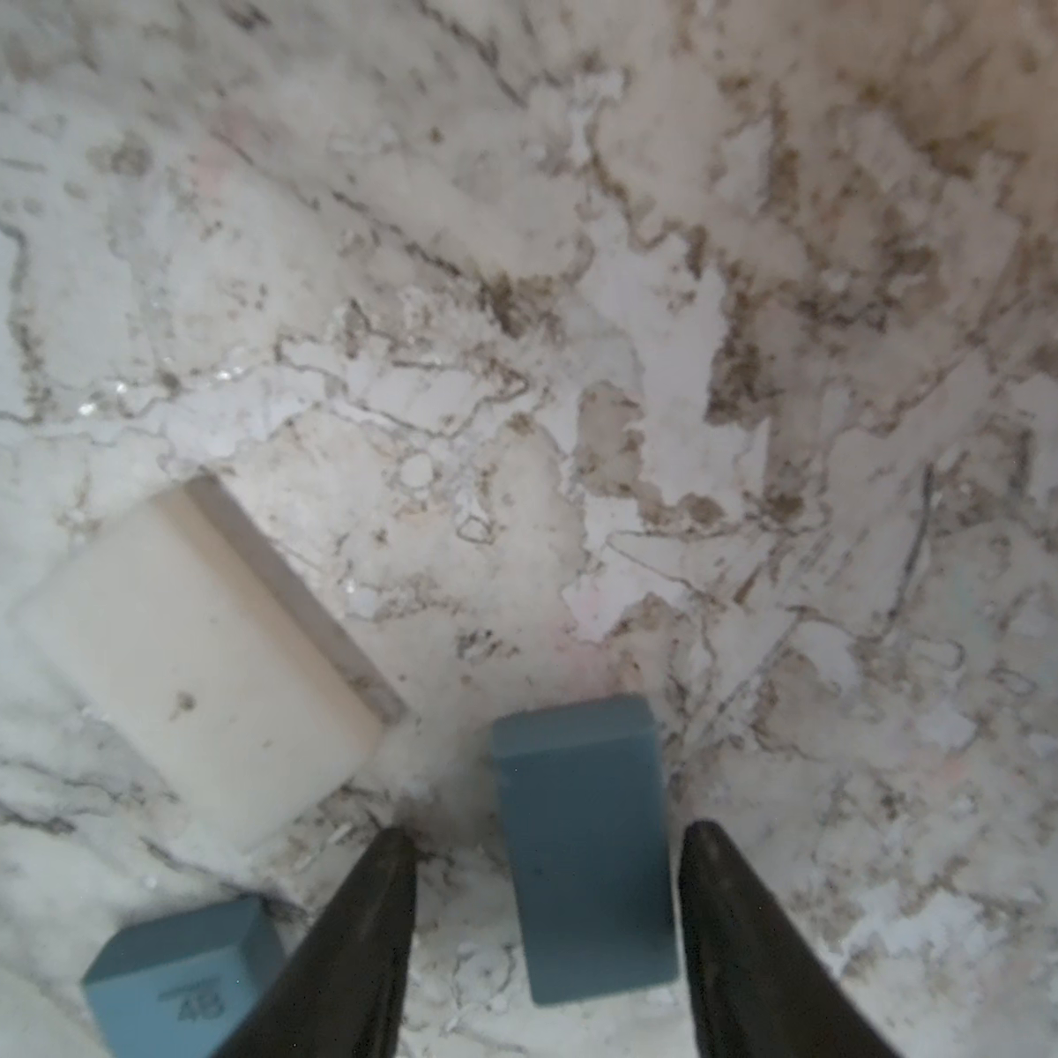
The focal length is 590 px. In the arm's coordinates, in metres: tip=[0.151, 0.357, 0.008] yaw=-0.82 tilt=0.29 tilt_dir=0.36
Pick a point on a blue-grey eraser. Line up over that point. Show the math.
Blue-grey eraser: at (579, 777)
Where the gripper would land: (537, 863)
Error right in the picture ≈ 0.005 m
Error up in the picture ≈ 0.019 m
Picture right, in the arm's axes = (cos(yaw), sin(yaw)) = (cos(-0.82), sin(-0.82)) = (0.682, -0.731)
Picture up, in the arm's axes = (-sin(yaw), cos(yaw)) = (0.731, 0.682)
Move = error right × picture right + error up × picture up = 0.005 × (0.682, -0.731) + 0.019 × (0.731, 0.682) = (0.017, 0.009) m
Goal = tip + move = (0.151, 0.357) + (0.017, 0.009) = (0.168, 0.366) m
Distance to move = √(0.017² + 0.009²) = 0.019 m
Lined up before the move (within 0.02 m)? 0.019 < 0.02, so yes
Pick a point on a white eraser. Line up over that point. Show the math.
White eraser: at (156, 619)
Where the gripper would land: (537, 863)
Error right in the picture ≈ -0.052 m
Error up in the picture ≈ 0.041 m
Picture right, in the arm's axes = (cos(yaw), sin(yaw)) = (cos(-0.82), sin(-0.82)) = (0.682, -0.731)
Picture up, in the arm's axes = (-sin(yaw), cos(yaw)) = (0.731, 0.682)
Move = error right × picture right + error up × picture up = -0.052 × (0.682, -0.731) + 0.041 × (0.731, 0.682) = (-0.005, 0.066) m
Goal = tip + move = (0.151, 0.357) + (-0.005, 0.066) = (0.146, 0.423) m
Distance to move = √((-0.005)² + 0.066²) = 0.066 m
Lined up before the move (within 0.02 m)? 0.066 ≥ 0.02, so no
